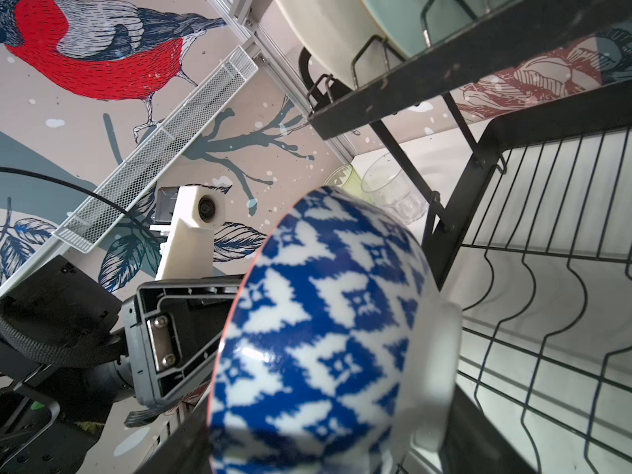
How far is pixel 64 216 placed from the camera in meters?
0.523

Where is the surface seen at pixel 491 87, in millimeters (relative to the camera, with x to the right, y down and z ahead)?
(303, -240, 429)

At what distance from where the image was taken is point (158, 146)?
1.769 ft

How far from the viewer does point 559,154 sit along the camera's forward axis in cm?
28.3

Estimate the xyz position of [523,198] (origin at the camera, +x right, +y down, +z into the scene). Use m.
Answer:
(0.240, -0.042, 0.287)

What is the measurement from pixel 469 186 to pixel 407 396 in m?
0.301

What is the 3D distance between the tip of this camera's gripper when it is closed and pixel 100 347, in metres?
0.203

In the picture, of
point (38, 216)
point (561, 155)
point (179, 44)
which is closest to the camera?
point (561, 155)

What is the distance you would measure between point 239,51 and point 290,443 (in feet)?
2.178

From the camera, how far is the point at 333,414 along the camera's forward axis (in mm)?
65

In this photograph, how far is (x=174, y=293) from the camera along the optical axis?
0.558 feet

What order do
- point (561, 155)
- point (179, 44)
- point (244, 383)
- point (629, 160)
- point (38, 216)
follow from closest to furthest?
point (244, 383) → point (629, 160) → point (561, 155) → point (38, 216) → point (179, 44)

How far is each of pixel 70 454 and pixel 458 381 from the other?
31.4cm

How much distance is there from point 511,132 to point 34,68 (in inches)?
30.01

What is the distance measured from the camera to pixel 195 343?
0.173 metres

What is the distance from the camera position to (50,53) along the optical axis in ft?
1.639

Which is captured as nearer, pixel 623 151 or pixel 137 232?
pixel 623 151

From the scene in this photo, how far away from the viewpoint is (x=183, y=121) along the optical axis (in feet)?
1.817

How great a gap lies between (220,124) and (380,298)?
0.671 m

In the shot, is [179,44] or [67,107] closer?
[67,107]

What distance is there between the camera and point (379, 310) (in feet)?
0.232

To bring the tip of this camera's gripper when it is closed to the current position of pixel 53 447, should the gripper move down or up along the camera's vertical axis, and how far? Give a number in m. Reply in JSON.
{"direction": "down", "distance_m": 0.091}

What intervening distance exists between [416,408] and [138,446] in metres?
0.758

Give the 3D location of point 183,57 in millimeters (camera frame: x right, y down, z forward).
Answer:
(-282, -361, 592)

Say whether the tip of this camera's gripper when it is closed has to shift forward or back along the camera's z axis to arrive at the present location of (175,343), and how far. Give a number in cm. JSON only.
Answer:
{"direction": "forward", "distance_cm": 7.3}

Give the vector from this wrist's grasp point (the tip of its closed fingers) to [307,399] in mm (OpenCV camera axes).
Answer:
(-8, -13, -30)

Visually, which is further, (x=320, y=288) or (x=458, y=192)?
(x=458, y=192)
